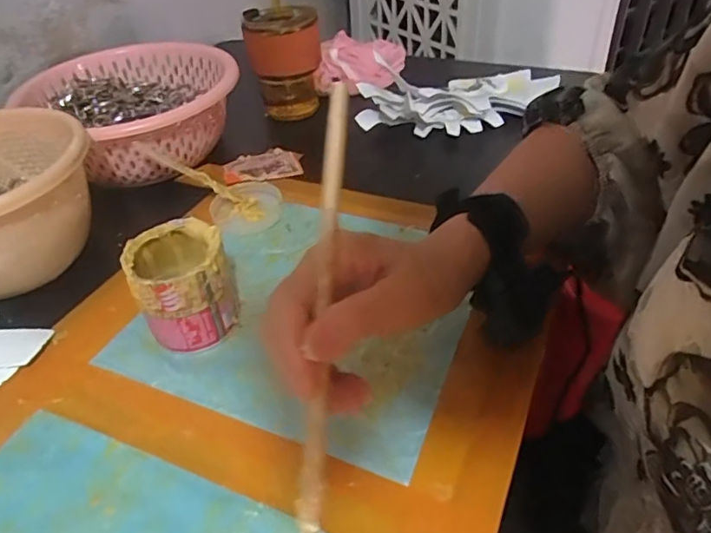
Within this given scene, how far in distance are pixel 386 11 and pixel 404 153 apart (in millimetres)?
525

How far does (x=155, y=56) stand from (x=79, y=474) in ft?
1.583

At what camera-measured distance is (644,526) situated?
30.5 centimetres

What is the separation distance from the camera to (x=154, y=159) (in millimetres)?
527

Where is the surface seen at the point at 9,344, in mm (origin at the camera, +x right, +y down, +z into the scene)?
(-252, 57, 396)

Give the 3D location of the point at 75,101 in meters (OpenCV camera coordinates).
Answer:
(-0.300, -0.177, 0.582)

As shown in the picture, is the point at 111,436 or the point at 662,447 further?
the point at 111,436

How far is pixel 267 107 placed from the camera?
667mm

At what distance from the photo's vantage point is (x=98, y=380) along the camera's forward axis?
374 mm

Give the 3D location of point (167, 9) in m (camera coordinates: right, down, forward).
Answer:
(-0.267, -0.364, 0.771)

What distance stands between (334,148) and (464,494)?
19.7 centimetres

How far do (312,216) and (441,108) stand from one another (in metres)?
0.208

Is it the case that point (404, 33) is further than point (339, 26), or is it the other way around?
point (339, 26)

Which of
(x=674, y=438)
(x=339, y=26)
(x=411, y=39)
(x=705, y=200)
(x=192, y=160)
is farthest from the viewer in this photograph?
(x=339, y=26)

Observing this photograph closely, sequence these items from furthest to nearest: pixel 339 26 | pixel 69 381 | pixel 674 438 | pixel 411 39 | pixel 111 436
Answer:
pixel 339 26, pixel 411 39, pixel 69 381, pixel 111 436, pixel 674 438

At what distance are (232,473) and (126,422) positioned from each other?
0.081 metres

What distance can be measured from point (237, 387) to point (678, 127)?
31.2cm

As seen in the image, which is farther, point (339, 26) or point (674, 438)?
point (339, 26)

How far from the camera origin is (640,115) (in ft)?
1.138

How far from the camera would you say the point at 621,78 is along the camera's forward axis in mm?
378

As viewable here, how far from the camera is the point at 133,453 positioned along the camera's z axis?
12.95 inches

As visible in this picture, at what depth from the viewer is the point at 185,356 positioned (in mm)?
389

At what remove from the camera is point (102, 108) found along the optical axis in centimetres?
59.9
